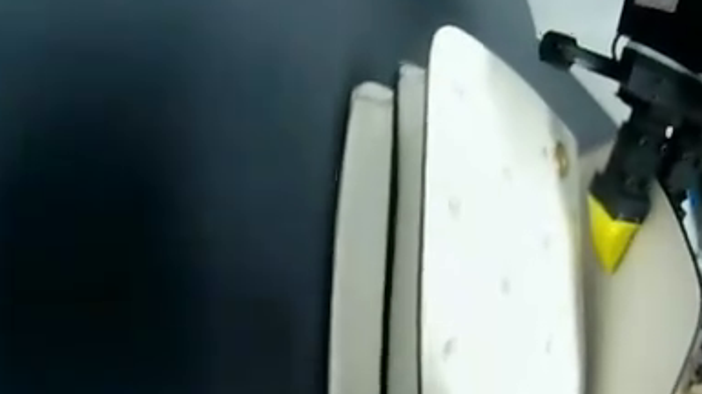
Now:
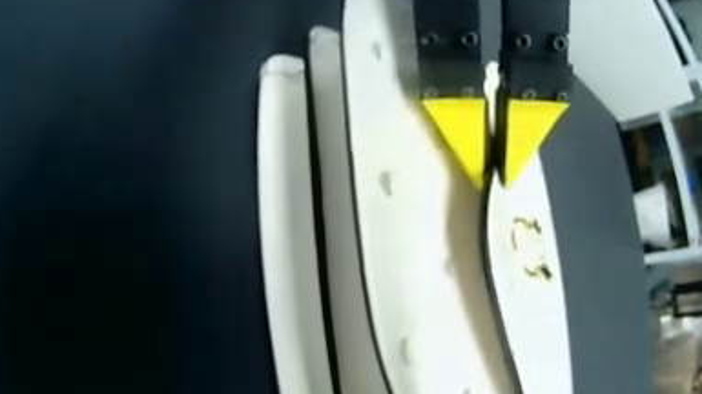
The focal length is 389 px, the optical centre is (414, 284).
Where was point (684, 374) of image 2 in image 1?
[676, 386]
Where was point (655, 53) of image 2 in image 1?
hidden
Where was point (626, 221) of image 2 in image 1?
hidden
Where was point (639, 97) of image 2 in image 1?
hidden
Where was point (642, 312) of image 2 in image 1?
hidden
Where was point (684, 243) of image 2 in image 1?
hidden
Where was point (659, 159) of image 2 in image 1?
hidden
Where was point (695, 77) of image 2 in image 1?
out of view
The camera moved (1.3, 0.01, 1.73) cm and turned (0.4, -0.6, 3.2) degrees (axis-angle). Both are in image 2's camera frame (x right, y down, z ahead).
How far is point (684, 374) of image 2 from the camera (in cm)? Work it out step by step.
Match in image 1: (676, 386)
Lens distortion: too large to triangulate
Depth ≈ 356.1 cm
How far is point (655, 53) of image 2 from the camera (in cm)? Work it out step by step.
Match in image 1: hidden, so can't triangulate
Depth ≈ 34.9 cm
